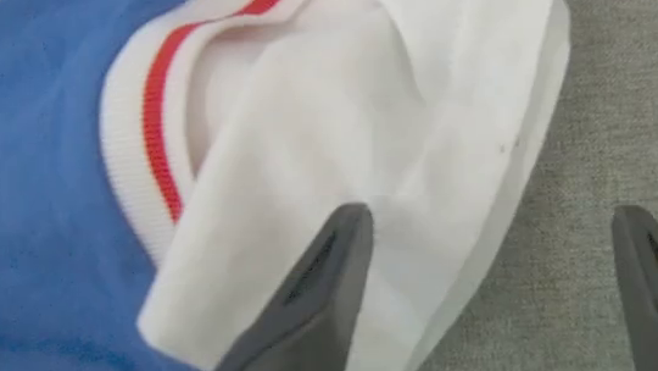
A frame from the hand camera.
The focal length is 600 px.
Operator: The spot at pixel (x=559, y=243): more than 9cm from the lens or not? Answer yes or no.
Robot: yes
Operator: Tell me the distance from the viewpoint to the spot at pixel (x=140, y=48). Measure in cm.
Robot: around 14.2cm
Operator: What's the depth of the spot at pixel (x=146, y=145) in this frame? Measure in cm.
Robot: around 13.5cm
